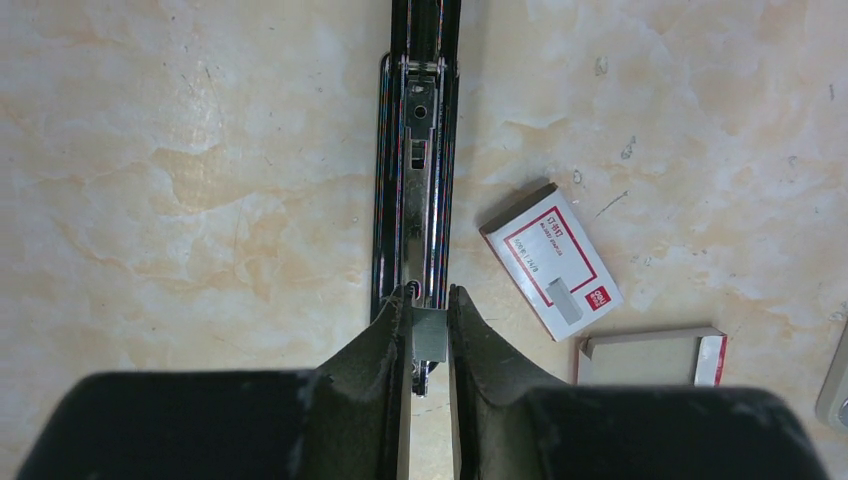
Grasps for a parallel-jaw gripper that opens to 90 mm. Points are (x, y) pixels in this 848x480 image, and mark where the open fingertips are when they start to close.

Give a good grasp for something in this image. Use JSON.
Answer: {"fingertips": [[497, 296], [608, 228]]}

